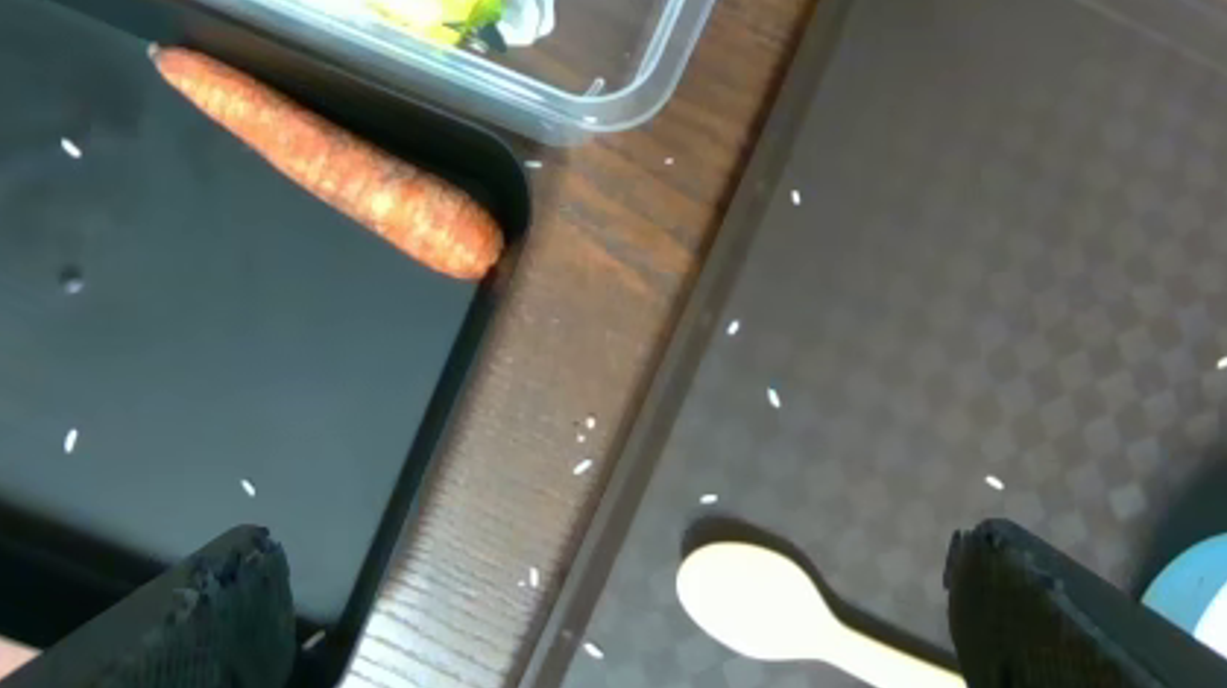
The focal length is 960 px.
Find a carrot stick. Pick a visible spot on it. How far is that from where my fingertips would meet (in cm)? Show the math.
Where the fingertips would meet: pixel (603, 576), depth ≈ 9.5 cm
Carrot stick: pixel (402, 203), depth ≈ 29.9 cm
Forward = object depth - fingertip depth = 29.9 - 9.5 = 20.4 cm
Right of the fingertips ≈ -6.5 cm
Down from the fingertips ≈ -4.5 cm
Total distance = √(forward² + right² + down²) = √(20.4² + (-6.5)² + (-4.5)²) = 21.9 cm
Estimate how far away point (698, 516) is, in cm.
32.5
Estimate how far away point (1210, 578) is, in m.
0.303
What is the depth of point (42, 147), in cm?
31.5
